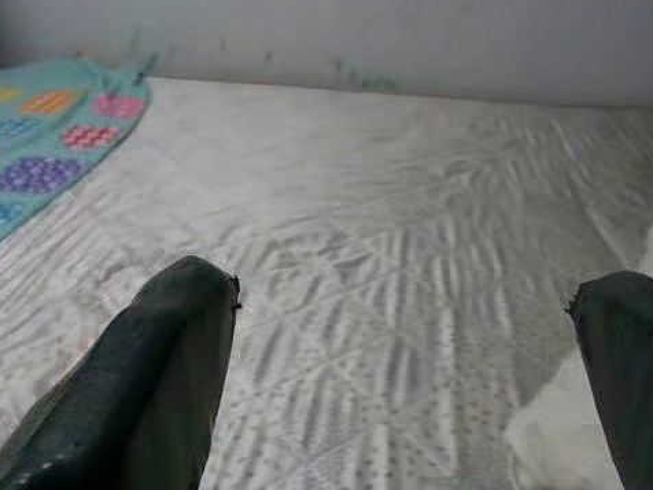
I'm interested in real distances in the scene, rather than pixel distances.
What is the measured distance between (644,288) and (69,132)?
126.4 centimetres

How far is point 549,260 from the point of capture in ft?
2.61

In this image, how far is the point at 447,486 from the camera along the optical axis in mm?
483

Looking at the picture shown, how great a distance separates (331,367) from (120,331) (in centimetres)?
55.4

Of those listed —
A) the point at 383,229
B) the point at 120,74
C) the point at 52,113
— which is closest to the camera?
the point at 383,229

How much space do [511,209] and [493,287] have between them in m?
0.23

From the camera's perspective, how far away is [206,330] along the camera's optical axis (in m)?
0.09

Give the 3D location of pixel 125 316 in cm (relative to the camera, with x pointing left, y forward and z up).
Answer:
(2.7, 7.7, -1.0)

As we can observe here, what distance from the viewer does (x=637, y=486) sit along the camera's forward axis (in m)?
0.08

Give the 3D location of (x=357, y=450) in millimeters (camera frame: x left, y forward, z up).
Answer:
(-30, 517, -195)

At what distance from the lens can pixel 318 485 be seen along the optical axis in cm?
48.7

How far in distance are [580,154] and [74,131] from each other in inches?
41.42

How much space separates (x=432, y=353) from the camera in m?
0.63

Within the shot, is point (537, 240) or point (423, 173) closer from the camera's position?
point (537, 240)

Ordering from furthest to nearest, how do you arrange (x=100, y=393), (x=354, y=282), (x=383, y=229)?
(x=383, y=229), (x=354, y=282), (x=100, y=393)

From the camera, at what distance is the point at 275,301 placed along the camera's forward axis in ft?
2.33

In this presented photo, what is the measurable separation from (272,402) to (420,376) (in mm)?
162

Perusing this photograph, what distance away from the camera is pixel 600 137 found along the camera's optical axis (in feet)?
3.91

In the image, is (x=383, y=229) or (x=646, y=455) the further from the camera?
(x=383, y=229)

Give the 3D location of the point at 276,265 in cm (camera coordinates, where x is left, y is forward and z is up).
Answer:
(6.8, 78.1, -2.9)

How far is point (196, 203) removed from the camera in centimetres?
93.4

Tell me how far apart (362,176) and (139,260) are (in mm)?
426

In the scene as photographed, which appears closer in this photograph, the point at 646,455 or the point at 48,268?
the point at 646,455
